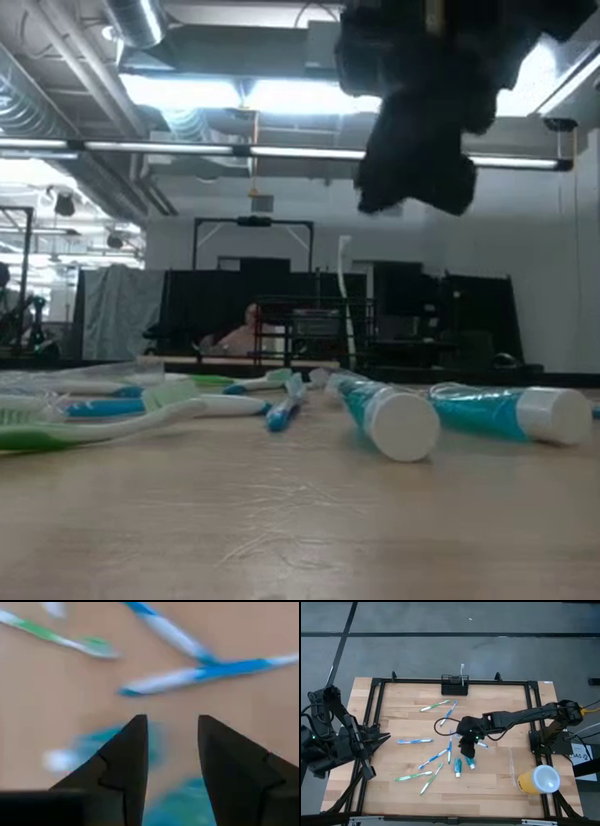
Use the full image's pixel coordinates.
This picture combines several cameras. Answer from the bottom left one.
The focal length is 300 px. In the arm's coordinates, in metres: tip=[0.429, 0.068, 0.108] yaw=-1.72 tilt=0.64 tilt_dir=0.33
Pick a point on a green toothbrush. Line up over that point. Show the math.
Green toothbrush: at (45, 632)
Spot straight below the gripper: (214, 732)
Gap right in the image ≈ -0.152 m
Gap up in the image ≈ 0.094 m
Image right, in the arm's axes = (cos(yaw), sin(yaw)) = (cos(-1.72), sin(-1.72)) = (-0.149, -0.989)
Image up, in the arm's axes = (-sin(yaw), cos(yaw)) = (0.989, -0.149)
Move = gap right * image right + gap up * image up = -0.152 * (-0.149, -0.989) + 0.094 * (0.989, -0.149) = (0.116, 0.136) m
New position = tip + move = (0.429, 0.068) + (0.116, 0.136) = (0.545, 0.204) m
Length of the move = sqrt(0.116^2 + 0.136^2) = 0.179 m
Lined up before the move (within 0.02 m)? 0.179 >= 0.02, so no
